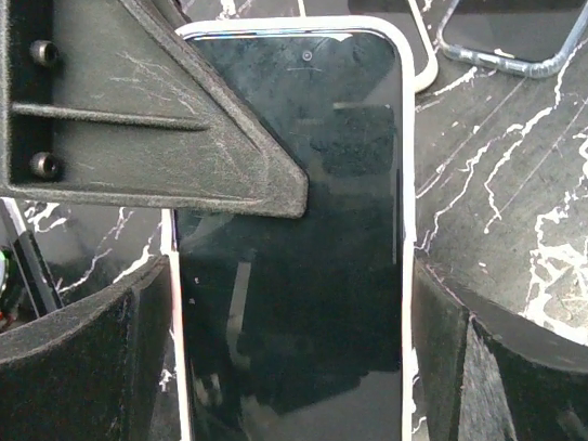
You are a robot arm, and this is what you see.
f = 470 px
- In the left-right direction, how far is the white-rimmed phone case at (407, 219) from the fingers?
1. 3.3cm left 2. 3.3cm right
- 2
